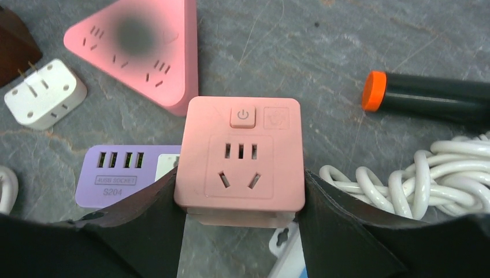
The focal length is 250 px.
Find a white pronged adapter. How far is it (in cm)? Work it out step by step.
Pixel: (43, 93)
Opposite edges: (16, 119), (74, 74)
Apparent span = √((74 - 16)² + (119 - 74)²) = 73 px
Physical span ≈ 6.6 cm
Depth = focal length · physical span / apparent span = 250 · 6.6 / 73 = 22.6 cm
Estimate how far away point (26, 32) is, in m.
0.28
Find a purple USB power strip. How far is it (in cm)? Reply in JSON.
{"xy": [124, 174], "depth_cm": 18.4}
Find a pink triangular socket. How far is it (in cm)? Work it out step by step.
Pixel: (141, 48)
Opposite edges: (81, 58), (197, 58)
Apparent span = 197 - 81 = 116 px
Physical span ≈ 11.1 cm
Depth = focal length · physical span / apparent span = 250 · 11.1 / 116 = 23.9 cm
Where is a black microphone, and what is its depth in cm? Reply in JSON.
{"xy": [428, 95], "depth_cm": 18.7}
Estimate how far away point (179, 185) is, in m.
0.11
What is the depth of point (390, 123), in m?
0.21
